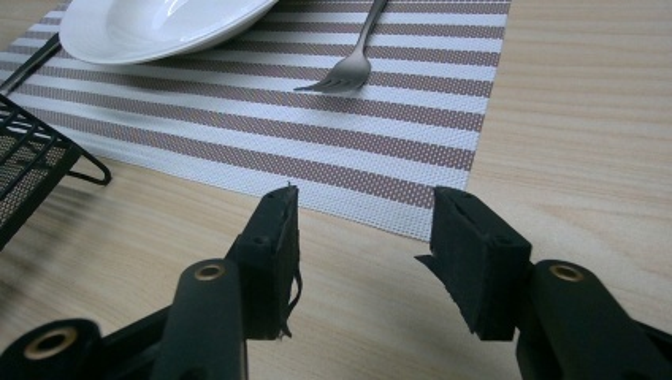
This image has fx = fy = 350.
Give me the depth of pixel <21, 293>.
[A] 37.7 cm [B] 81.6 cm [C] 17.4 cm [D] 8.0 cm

C

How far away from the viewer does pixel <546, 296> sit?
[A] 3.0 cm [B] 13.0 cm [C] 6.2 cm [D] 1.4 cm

C

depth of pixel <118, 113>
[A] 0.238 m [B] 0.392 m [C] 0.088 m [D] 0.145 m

A

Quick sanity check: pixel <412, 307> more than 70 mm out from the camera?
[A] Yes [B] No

A

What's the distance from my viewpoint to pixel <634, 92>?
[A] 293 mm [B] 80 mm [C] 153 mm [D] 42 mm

C

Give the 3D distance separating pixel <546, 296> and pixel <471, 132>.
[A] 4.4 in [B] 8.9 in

A

